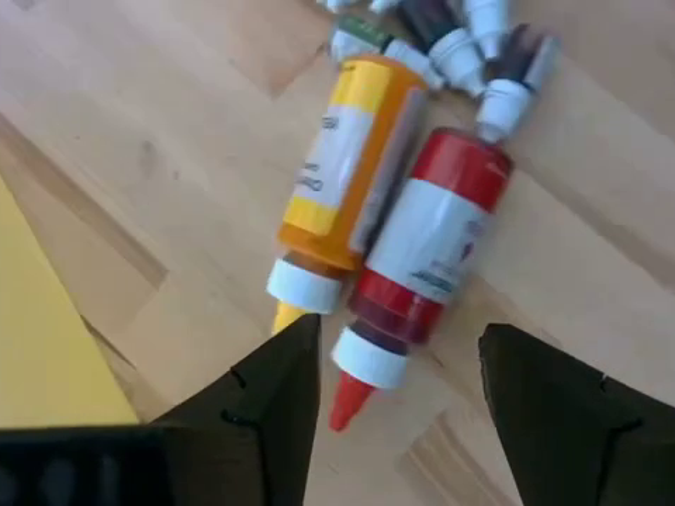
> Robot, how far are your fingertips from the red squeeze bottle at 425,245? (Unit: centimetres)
Looks like 5.5 cm.
